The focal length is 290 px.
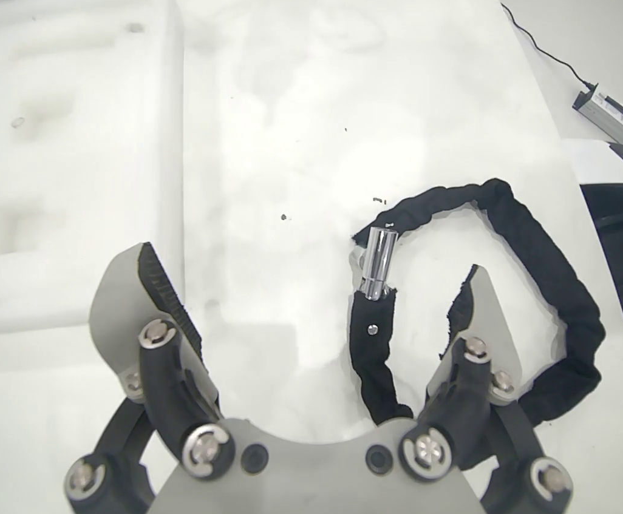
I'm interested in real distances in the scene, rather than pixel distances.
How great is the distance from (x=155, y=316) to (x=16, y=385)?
0.199 m

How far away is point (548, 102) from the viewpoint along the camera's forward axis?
3.655ft

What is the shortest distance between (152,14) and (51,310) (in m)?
0.265

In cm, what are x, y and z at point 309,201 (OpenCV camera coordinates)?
(-0.2, -4.7, 24.6)

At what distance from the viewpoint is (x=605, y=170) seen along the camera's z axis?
1.902 ft

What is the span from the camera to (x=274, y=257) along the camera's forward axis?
0.230 m

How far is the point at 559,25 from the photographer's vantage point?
1.266 meters

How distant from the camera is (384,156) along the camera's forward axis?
0.264m

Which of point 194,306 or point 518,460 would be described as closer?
point 518,460

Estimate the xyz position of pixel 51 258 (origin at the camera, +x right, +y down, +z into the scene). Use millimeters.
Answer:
(-173, 1, 191)

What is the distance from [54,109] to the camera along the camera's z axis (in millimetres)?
228

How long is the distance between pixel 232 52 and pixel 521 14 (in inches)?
69.00

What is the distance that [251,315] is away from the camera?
0.216 m

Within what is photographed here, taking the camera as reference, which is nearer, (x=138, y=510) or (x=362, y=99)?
(x=138, y=510)

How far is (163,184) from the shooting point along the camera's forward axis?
0.216 metres

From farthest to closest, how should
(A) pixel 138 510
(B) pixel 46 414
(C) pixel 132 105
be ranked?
1. (C) pixel 132 105
2. (B) pixel 46 414
3. (A) pixel 138 510

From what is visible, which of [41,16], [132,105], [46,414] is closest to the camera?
[46,414]

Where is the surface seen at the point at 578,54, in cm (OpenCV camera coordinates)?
(125.9, -95.6, 121.7)

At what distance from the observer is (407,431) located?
62mm

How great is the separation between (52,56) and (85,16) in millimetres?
52

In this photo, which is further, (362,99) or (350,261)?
(362,99)

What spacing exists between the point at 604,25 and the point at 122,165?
231.4cm

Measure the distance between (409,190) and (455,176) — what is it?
0.158 feet
